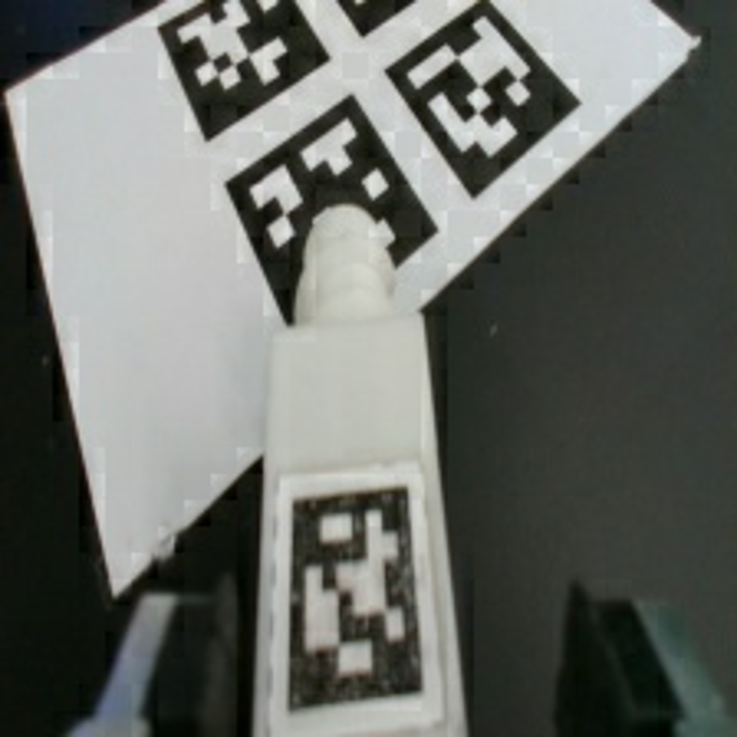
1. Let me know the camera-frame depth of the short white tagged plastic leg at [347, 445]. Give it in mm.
91
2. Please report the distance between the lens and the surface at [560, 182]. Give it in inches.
6.3
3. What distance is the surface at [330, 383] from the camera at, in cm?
9.6
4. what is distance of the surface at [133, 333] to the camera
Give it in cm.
14.1
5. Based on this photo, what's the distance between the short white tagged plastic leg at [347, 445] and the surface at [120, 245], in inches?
3.8
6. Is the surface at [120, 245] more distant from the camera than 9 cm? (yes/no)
Yes
